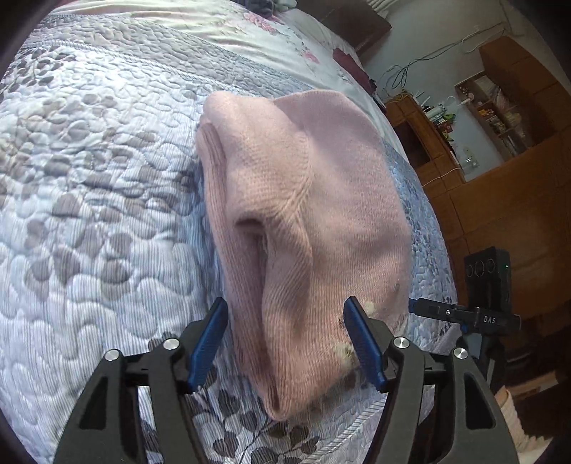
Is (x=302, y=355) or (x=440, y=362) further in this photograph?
(x=302, y=355)

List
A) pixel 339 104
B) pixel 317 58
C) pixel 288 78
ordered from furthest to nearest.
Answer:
1. pixel 317 58
2. pixel 288 78
3. pixel 339 104

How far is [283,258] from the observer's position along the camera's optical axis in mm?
121

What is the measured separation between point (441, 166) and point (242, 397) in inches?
78.93

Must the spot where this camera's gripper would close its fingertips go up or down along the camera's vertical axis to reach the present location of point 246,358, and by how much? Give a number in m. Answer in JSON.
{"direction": "down", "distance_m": 0.041}

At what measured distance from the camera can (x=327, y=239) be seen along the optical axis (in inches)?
6.60

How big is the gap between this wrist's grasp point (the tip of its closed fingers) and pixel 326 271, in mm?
47

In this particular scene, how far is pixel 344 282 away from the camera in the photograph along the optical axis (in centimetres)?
17.3

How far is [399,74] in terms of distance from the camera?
1482mm

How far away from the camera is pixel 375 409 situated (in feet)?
0.686

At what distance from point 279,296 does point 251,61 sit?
0.492 meters

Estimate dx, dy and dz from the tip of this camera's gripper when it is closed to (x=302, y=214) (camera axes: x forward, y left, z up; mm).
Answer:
(14, -11, 53)

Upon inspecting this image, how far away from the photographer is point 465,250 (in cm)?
123.1

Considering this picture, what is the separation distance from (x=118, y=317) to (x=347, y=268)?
0.566 feet

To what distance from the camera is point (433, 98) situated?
1624 millimetres

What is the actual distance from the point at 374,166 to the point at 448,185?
67.47 inches

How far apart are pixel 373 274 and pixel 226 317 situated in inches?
5.62

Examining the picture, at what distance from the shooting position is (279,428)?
0.423ft

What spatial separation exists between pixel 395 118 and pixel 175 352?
2439 mm

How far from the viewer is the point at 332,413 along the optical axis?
167 millimetres

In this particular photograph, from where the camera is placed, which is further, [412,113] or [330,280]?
[412,113]

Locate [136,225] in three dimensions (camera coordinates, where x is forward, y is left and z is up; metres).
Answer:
(0.121, 0.099, 0.011)

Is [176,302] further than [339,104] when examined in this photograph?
No

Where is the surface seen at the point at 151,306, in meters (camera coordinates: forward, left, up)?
(0.113, 0.083, -0.039)

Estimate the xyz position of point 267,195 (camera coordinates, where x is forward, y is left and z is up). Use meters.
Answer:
(0.122, 0.010, 0.027)

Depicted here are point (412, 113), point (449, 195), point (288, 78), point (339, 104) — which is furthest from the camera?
point (412, 113)

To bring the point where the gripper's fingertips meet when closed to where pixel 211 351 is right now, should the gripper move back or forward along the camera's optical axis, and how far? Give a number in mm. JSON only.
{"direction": "back", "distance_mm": 45}
